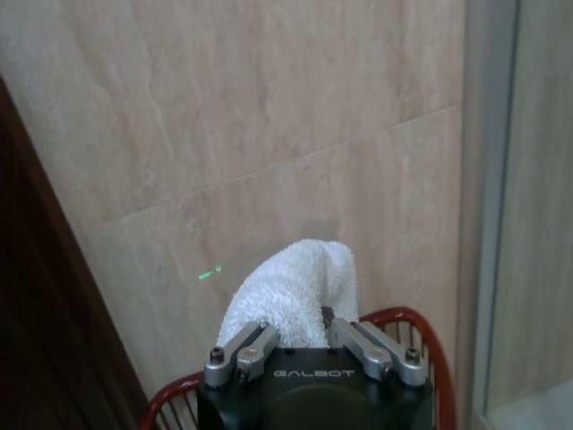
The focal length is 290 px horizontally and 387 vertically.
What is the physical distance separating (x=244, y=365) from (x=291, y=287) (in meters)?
0.061

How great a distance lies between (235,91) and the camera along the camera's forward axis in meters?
0.320

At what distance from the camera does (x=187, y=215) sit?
1.161ft

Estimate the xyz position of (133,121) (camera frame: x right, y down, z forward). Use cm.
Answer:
(-16.9, -8.1, 31.5)

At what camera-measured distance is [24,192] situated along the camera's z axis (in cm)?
30.4

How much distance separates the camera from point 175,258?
0.368 m

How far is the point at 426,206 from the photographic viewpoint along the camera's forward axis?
39.4cm

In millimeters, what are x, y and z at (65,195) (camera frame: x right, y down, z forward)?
(-253, -21, 327)

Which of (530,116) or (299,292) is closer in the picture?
(299,292)

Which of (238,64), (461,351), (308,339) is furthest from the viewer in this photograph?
(461,351)

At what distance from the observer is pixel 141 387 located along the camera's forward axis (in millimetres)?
419

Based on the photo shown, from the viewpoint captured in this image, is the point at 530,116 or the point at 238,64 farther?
the point at 530,116

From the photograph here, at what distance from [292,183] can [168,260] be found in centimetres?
17.2

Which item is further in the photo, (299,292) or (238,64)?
(238,64)

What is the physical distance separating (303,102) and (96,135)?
228mm

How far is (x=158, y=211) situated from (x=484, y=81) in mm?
394

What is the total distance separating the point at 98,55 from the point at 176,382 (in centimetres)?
32.3

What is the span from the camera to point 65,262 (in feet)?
1.087

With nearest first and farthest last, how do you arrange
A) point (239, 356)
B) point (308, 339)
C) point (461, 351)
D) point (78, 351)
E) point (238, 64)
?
point (239, 356) < point (308, 339) < point (238, 64) < point (78, 351) < point (461, 351)

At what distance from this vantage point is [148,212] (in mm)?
347

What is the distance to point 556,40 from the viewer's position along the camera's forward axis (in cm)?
35.0

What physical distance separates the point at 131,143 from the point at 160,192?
0.050m

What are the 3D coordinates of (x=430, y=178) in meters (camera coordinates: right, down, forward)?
(0.185, -0.041, 0.382)
